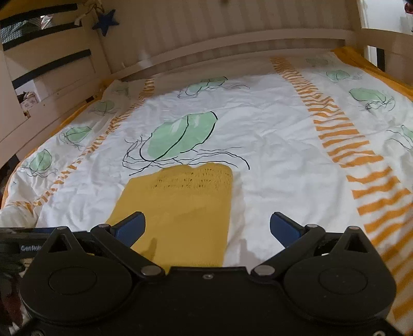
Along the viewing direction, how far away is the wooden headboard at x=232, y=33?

99.9 centimetres

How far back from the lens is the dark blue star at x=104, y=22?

97.4 centimetres

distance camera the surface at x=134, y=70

122.7 centimetres

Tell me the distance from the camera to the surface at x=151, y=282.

5.1 centimetres

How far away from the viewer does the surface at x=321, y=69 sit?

69.1 centimetres

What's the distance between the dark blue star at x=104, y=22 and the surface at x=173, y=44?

62.2 centimetres

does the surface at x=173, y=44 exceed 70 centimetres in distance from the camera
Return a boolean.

True

